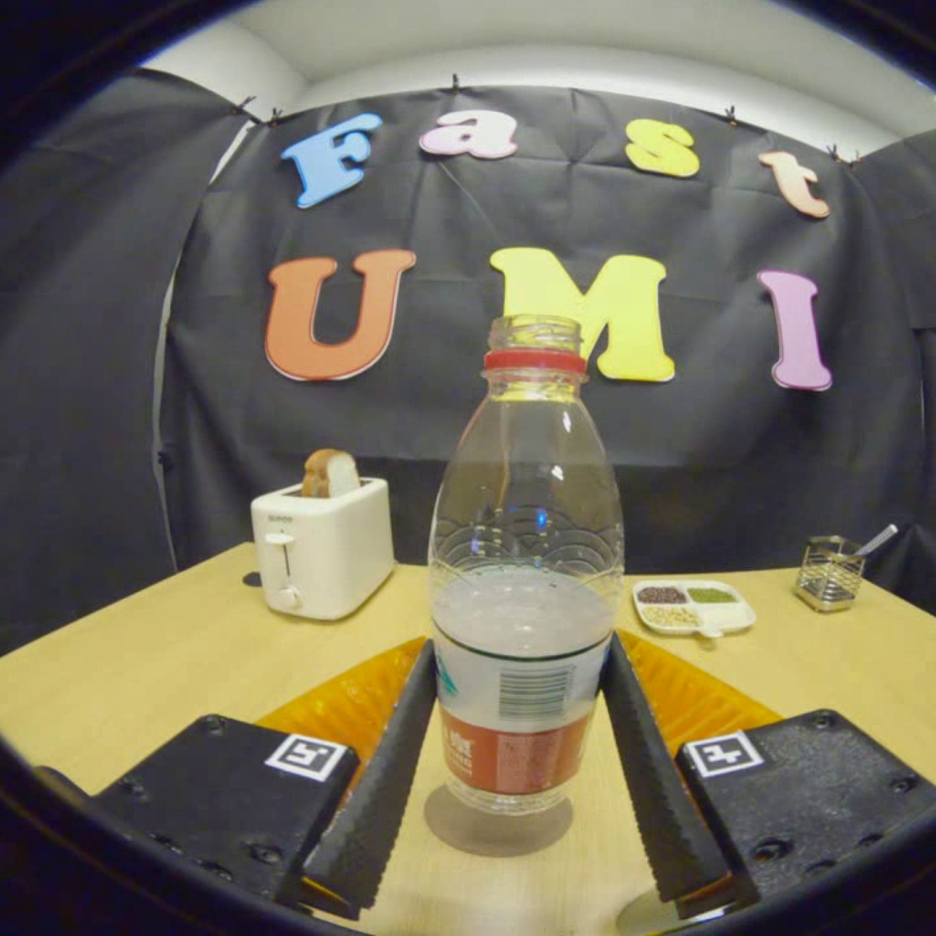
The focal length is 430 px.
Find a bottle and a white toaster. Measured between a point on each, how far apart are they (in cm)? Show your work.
Bottle: pixel (524, 545), depth ≈ 10.7 cm
White toaster: pixel (319, 535), depth ≈ 44.7 cm
Difference across the image ≈ 22.9 cm
Depth difference = 44.7 - 10.7 = 34.0 cm
Distance = √(difference across the image² + depth difference²) = √(22.9² + 34.0²) = 41.0 cm
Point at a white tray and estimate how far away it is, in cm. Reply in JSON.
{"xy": [723, 617], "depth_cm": 46.9}
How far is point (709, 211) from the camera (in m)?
0.727
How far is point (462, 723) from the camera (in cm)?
11.5
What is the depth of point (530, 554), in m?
0.107
